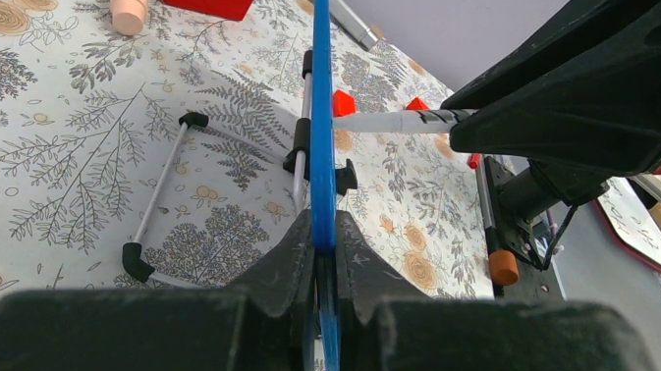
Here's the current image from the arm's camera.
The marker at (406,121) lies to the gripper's right.
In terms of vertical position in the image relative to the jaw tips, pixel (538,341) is further down.
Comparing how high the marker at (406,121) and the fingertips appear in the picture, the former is higher.
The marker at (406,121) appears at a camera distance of 17.6 centimetres.
